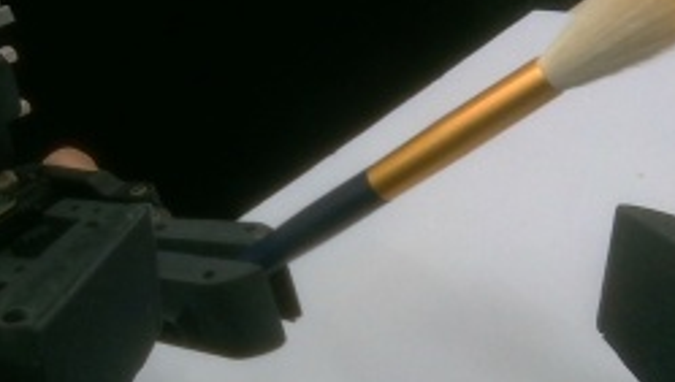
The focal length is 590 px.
How far is the brush at (440, 136) from me, looking through this camera?
It's 0.102 m away.
Please compute the straight-line distance between pixel (478, 239) and pixel (17, 234).
Estimated: 0.253 m.
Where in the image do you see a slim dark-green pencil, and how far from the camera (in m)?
The camera can't see the slim dark-green pencil from here.
I'd like the distance from the camera to pixel (397, 4).
It's roughly 1.188 m from the lens.
